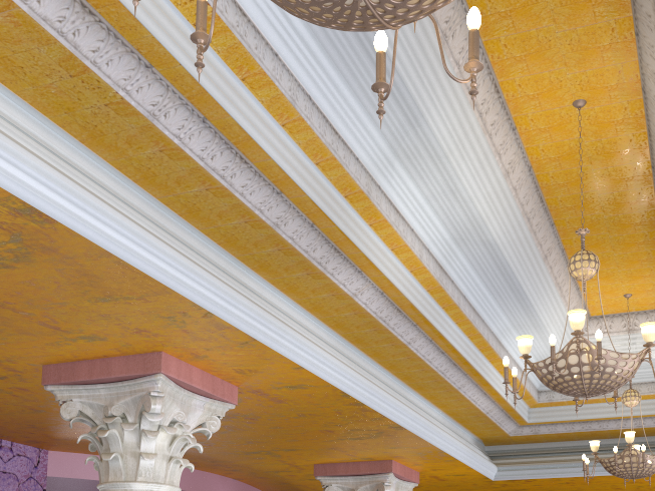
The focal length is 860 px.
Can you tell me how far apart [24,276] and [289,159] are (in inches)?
62.4

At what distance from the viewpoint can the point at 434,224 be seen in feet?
22.3

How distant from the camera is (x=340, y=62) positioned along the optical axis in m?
5.12

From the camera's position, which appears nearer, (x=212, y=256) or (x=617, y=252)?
(x=212, y=256)

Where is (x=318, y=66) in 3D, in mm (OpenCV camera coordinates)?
(-41, -919, 5054)

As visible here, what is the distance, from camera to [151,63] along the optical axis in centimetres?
425

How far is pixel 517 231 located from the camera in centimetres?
748

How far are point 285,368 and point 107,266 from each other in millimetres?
2068

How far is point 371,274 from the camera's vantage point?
644 centimetres

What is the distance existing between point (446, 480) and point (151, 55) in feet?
28.5

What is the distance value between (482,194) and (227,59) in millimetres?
2743

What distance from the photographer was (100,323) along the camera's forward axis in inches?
218

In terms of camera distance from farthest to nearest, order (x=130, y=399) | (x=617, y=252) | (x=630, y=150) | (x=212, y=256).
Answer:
(x=617, y=252)
(x=630, y=150)
(x=130, y=399)
(x=212, y=256)

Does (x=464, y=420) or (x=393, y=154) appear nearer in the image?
(x=393, y=154)

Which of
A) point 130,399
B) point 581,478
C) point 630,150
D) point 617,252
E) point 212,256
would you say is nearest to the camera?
point 212,256

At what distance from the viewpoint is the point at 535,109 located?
6.41 metres

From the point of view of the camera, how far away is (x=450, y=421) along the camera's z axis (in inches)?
415

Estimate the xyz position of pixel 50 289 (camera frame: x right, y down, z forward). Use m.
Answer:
(-1.55, 0.25, 5.01)

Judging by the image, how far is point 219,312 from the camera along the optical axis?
5346 millimetres

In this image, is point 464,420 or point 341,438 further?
point 464,420

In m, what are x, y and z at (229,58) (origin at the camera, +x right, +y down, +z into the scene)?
(-0.46, -0.85, 4.53)

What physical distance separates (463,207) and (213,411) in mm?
2468

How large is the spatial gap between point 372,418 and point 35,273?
3966mm
